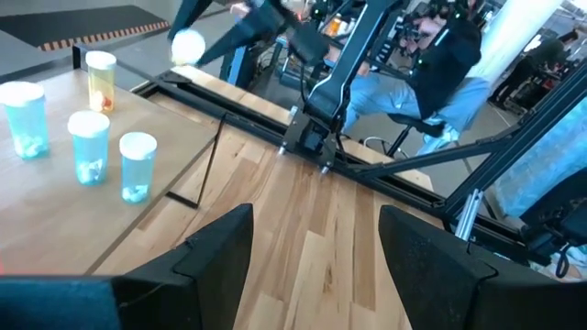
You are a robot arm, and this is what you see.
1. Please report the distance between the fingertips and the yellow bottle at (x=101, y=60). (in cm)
31.6
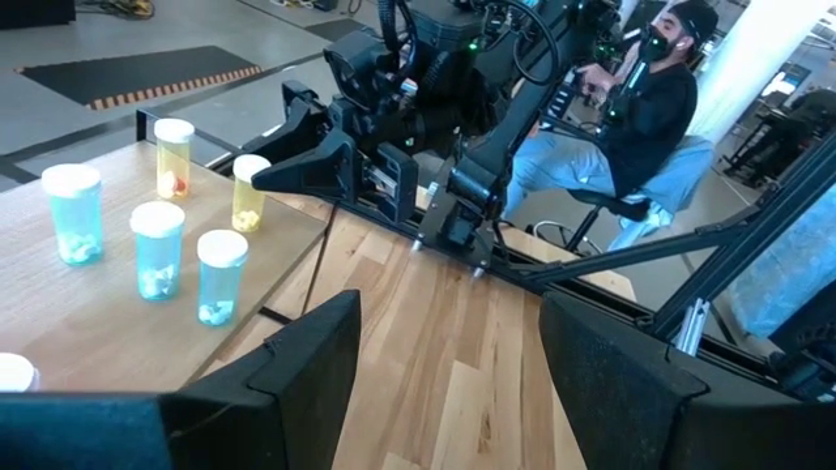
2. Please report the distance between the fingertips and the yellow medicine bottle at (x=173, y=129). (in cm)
31.0
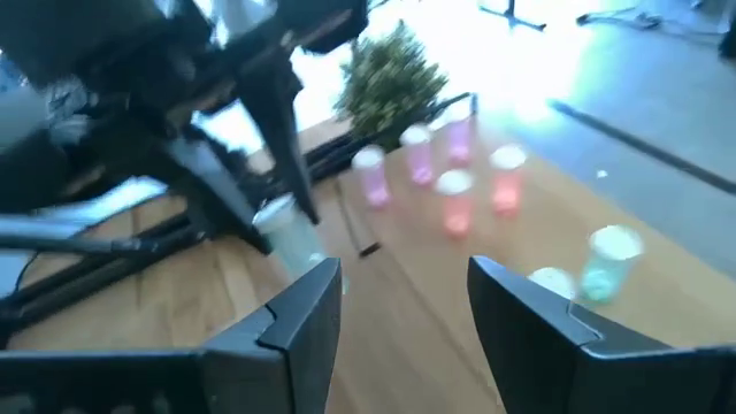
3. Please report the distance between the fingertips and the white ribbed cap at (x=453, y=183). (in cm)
21.1
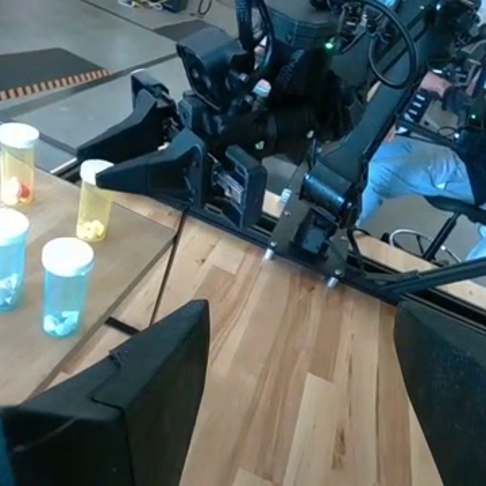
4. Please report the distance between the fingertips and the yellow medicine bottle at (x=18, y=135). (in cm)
31.3
